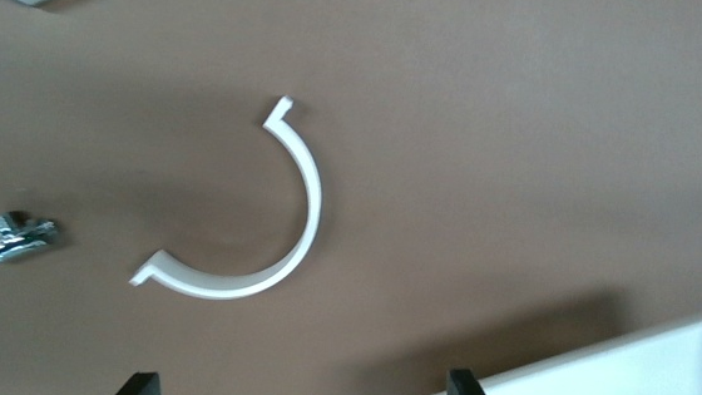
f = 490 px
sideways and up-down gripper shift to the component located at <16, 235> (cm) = 24.6 to the left; 1.3 up
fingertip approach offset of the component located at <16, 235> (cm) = 22.2
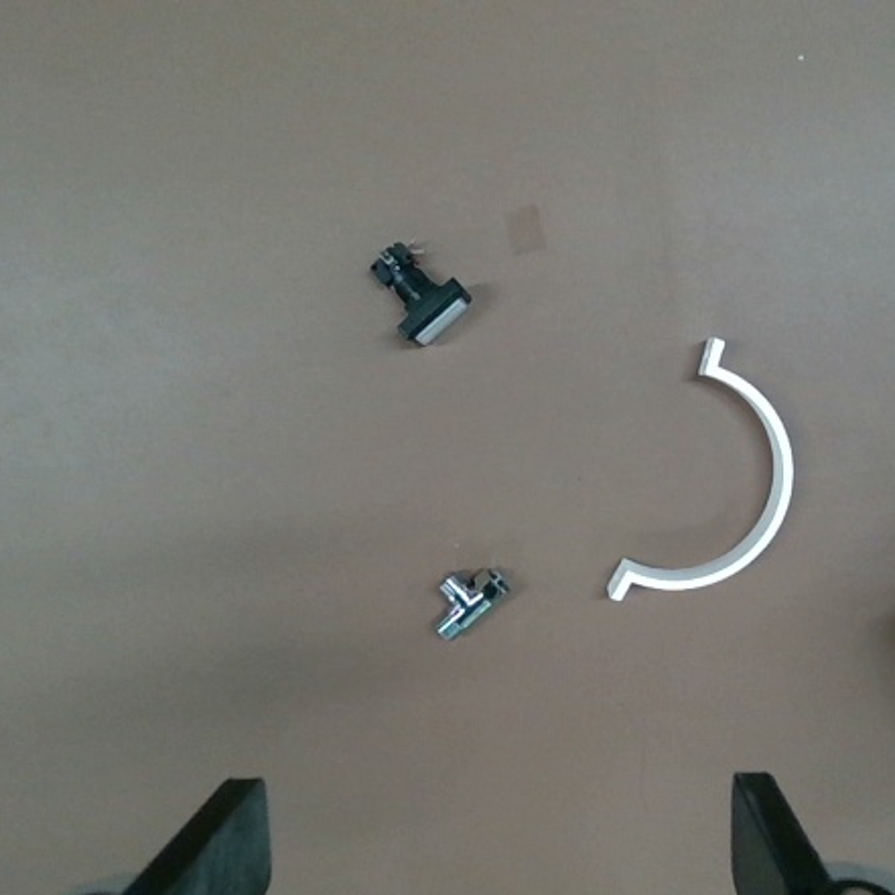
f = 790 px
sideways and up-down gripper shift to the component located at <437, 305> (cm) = 6.6 to the left; 15.5 up
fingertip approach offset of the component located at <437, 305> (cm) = 36.1
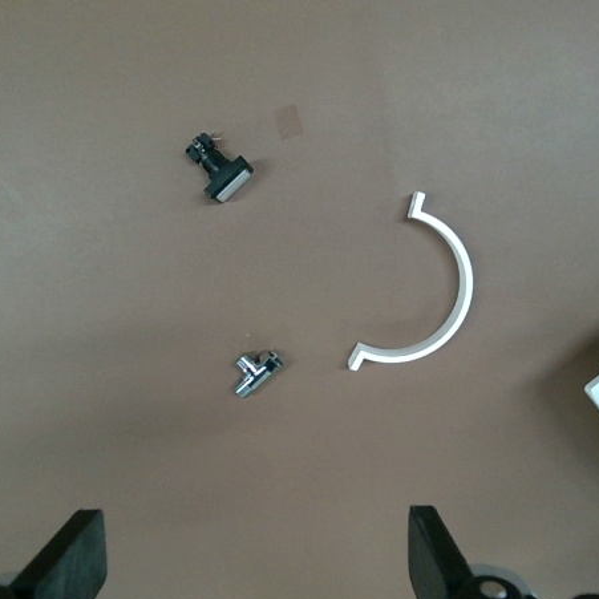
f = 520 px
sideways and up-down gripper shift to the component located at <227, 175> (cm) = 5.3 to the left; 17.6 up
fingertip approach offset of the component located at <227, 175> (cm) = 35.0
